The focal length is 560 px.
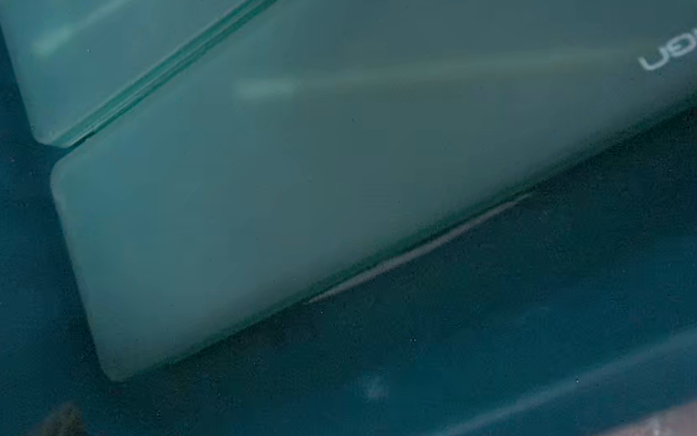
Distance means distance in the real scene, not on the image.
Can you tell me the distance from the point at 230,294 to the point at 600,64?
104 millimetres

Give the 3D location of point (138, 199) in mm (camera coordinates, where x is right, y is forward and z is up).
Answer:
(-63, 162, 6)

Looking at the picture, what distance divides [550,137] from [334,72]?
0.173ft

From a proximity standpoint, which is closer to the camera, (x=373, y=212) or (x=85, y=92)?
(x=373, y=212)

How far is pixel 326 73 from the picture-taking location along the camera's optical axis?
0.142m

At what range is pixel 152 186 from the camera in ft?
0.527

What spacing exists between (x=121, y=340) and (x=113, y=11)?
93 mm

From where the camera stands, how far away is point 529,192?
0.134 meters

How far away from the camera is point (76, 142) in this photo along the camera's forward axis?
0.174 meters

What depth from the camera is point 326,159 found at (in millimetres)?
143

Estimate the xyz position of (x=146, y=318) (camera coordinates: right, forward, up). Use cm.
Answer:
(-5.9, 16.3, -2.6)

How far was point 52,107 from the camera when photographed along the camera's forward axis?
0.172 metres

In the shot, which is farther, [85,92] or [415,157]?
[85,92]

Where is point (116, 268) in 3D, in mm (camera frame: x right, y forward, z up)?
(-70, 166, -13)

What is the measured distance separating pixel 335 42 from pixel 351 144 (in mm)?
25

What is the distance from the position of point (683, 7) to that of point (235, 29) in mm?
105

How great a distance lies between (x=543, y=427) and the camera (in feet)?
0.282

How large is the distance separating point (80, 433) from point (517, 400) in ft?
0.230

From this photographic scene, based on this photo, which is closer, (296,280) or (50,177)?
(296,280)

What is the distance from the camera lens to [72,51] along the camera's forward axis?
16.8 centimetres

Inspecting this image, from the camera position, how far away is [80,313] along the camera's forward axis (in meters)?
0.173
